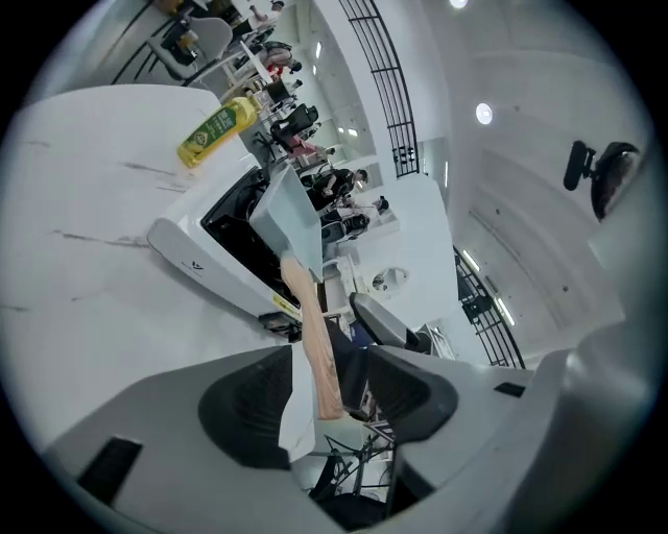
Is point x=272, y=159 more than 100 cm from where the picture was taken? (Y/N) Y
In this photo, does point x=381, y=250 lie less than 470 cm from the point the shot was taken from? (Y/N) Y
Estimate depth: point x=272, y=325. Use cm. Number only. 26.6
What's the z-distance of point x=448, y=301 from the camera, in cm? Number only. 207.8
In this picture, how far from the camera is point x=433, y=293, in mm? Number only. 2199
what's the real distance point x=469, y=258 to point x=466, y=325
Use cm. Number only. 321.1
